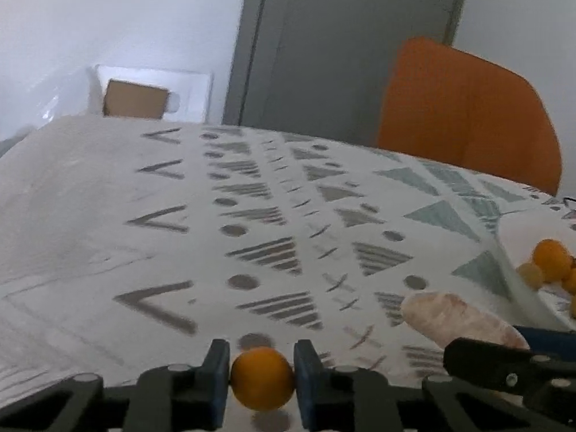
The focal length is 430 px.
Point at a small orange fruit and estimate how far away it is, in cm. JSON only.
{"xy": [260, 374], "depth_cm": 12.9}
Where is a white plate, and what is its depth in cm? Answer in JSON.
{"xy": [547, 315], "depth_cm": 23.6}
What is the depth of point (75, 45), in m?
1.409
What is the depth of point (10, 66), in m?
1.398
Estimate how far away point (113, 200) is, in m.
0.307
